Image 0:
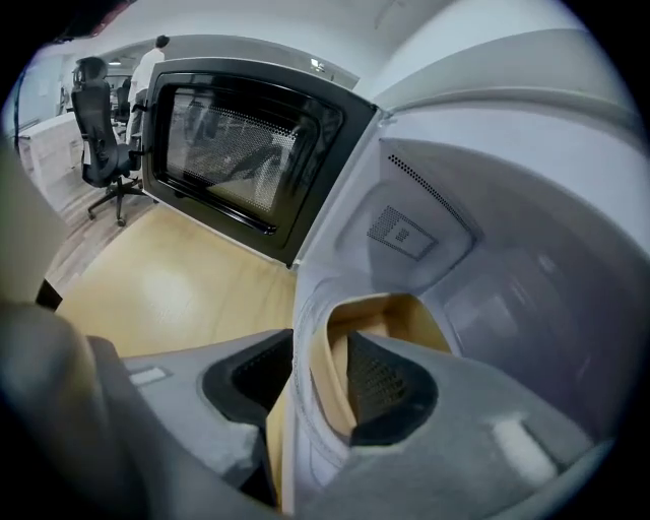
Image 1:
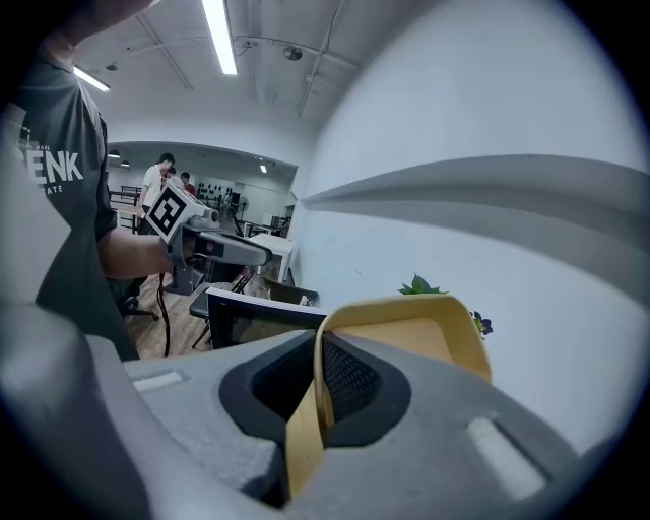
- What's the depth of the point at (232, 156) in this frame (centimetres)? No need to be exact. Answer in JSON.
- {"estimate_cm": 361}
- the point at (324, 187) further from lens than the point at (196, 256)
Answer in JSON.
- {"estimate": true}
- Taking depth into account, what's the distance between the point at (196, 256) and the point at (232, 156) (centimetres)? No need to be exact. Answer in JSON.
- {"estimate_cm": 509}
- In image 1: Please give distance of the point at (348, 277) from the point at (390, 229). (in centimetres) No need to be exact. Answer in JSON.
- {"estimate_cm": 43}
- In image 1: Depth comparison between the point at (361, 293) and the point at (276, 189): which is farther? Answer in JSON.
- {"estimate": "point at (276, 189)"}
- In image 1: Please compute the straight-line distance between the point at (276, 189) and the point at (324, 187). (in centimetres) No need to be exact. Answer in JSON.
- {"estimate_cm": 335}
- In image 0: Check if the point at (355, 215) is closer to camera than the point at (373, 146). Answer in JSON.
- {"estimate": false}
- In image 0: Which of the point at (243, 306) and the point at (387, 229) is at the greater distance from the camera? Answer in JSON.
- {"estimate": "point at (387, 229)"}
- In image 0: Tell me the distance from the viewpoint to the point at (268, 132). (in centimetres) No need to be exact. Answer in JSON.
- {"estimate_cm": 15}
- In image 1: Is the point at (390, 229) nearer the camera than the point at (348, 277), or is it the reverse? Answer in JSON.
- {"estimate": "point at (390, 229)"}
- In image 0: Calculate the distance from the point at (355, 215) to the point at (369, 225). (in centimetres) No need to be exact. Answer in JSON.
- {"estimate_cm": 3}
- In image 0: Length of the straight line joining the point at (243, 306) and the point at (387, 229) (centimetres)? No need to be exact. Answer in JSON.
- {"estimate_cm": 24}
